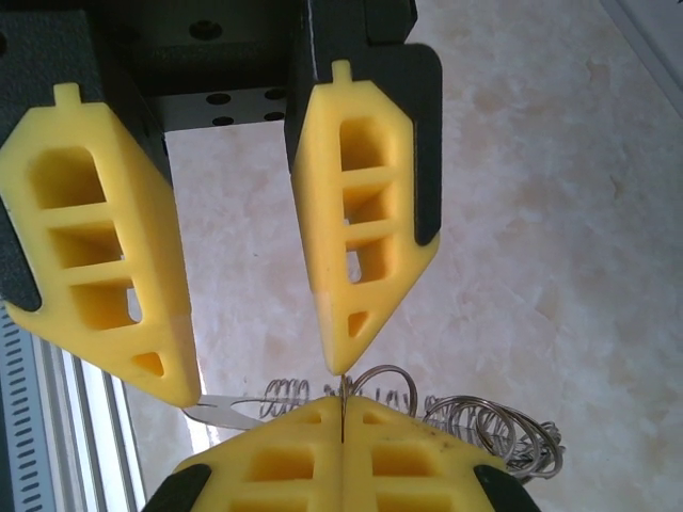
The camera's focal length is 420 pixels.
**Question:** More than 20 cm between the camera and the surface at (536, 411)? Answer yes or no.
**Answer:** yes

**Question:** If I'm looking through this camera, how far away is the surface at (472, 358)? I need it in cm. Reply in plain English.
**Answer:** The distance between the lens and the surface at (472, 358) is 43.3 cm.

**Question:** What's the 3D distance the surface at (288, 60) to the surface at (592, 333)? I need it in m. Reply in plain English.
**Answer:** The vector from the surface at (288, 60) to the surface at (592, 333) has a length of 0.446 m.

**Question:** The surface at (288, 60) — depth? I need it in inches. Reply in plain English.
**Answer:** The surface at (288, 60) lies at roughly 4.1 in from the camera.

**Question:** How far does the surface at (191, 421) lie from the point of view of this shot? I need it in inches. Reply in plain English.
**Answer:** The distance between the lens and the surface at (191, 421) is 17.0 in.

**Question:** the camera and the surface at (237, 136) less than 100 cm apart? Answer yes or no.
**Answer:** yes

